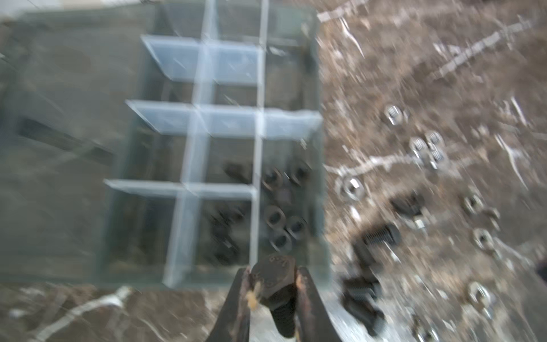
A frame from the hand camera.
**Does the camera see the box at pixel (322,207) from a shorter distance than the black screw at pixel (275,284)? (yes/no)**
no

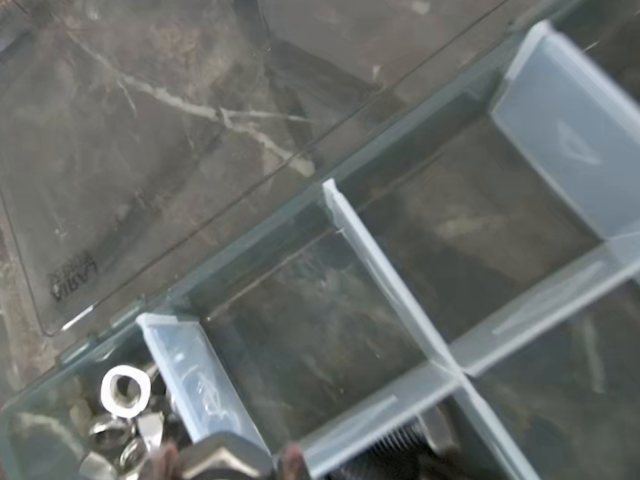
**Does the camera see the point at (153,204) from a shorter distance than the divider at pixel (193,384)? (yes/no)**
no

